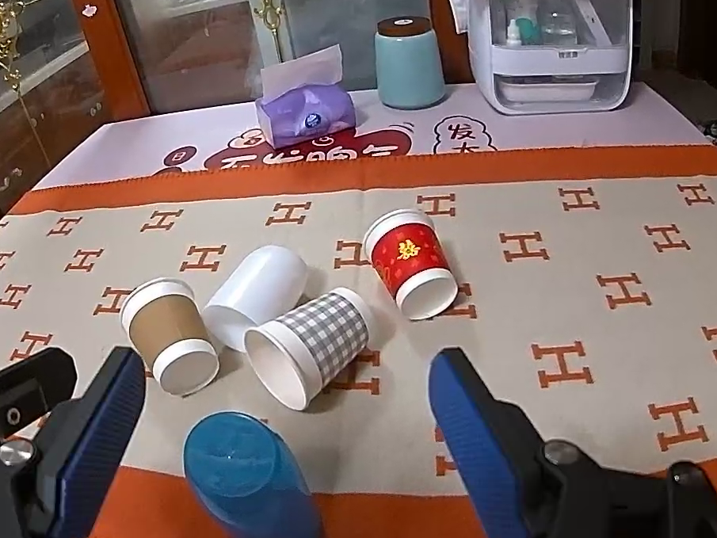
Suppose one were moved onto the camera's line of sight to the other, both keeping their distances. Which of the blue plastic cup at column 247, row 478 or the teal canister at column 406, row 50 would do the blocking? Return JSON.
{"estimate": "the blue plastic cup"}
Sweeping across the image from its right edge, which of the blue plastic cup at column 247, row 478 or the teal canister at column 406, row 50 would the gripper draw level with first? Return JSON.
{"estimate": "the teal canister"}
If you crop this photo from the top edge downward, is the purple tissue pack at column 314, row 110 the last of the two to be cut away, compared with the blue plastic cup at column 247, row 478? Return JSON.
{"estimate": "no"}
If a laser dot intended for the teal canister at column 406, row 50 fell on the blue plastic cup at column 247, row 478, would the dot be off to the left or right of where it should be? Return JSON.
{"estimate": "left"}
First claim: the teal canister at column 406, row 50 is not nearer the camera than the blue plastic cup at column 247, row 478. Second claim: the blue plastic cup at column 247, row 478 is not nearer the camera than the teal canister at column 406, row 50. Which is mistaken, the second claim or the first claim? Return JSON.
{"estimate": "the second claim"}
